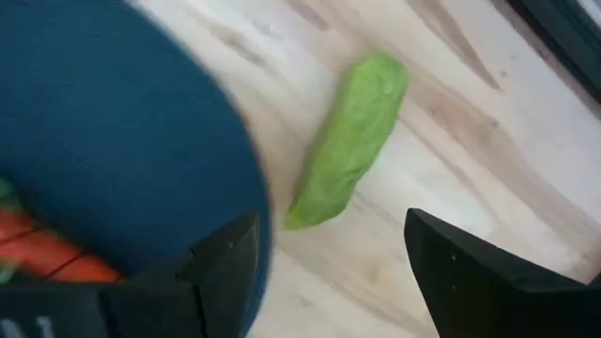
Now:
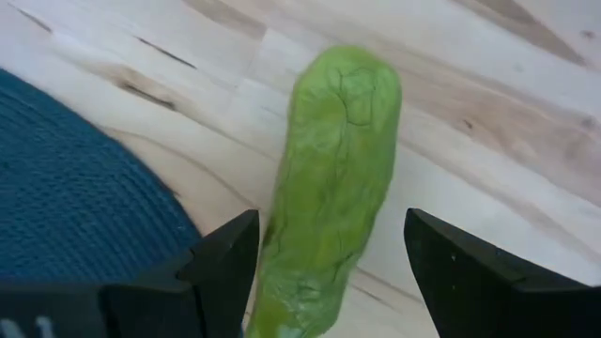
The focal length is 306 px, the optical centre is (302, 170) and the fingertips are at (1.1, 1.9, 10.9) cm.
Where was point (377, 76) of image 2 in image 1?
[398, 73]
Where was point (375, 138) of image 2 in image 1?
[389, 107]
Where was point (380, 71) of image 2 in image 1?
[400, 71]
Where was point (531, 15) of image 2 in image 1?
[476, 55]
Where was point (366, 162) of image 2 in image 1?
[382, 119]
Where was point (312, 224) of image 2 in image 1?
[349, 145]
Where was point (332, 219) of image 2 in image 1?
[359, 145]
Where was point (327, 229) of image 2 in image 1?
[356, 150]
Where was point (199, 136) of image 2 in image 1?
[271, 85]
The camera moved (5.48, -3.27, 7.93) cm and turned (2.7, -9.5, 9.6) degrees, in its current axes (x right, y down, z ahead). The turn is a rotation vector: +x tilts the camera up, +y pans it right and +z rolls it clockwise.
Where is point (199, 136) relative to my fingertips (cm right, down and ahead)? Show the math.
Match in image 1: (271, 85)
Lens distortion: small
Corrected for the turn = (271, 85) rotated by (-2.7, 9.5, -9.6) degrees = (309, 103)
Shift in x = 309 - 199 = 110 px
Pixels from centre = 309 - 302 = 7 px
Depth = (focal length * move right - pixels from centre * move ahead) / shift = (306 * 5.48 - 7 * 7.93) / 110 = (1676.88 - 55.51) / 110 = 1621.37 / 110 = 14.7 cm
Right of the camera = (x - centre x) * depth / focal length = (199 - 302) * 14.7 / 306 = -4.9 cm
Down from the camera = (y - centre y) * depth / focal length = (136 - 170) * 14.7 / 306 = -1.6 cm
Offset = (right, down, depth) - fingertips = (-4.9, -1.6, 14.7) - (1.1, 1.9, 10.9) = (-6.0, -3.5, 3.8) cm
Between the fingers? no
